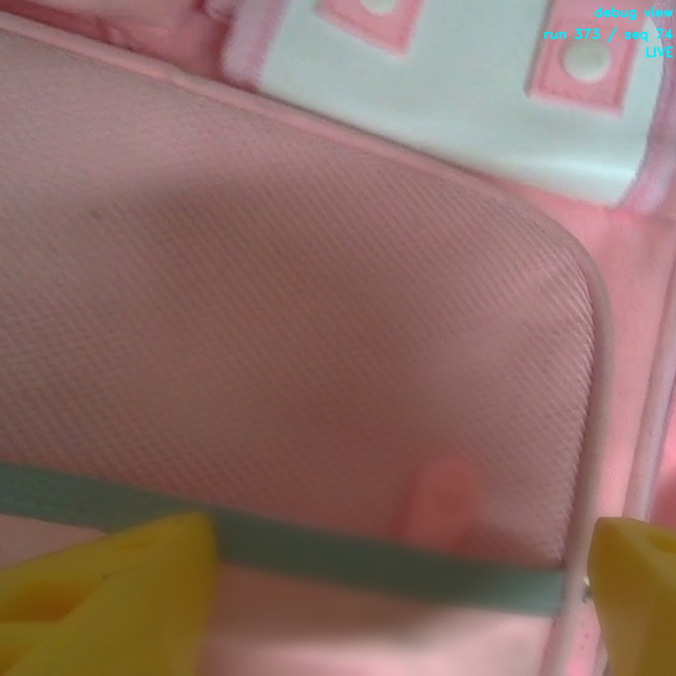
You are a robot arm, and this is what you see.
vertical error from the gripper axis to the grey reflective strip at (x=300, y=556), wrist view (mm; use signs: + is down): +13
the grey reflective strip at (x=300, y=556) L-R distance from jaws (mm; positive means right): -20
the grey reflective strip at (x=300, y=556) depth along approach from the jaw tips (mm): 9
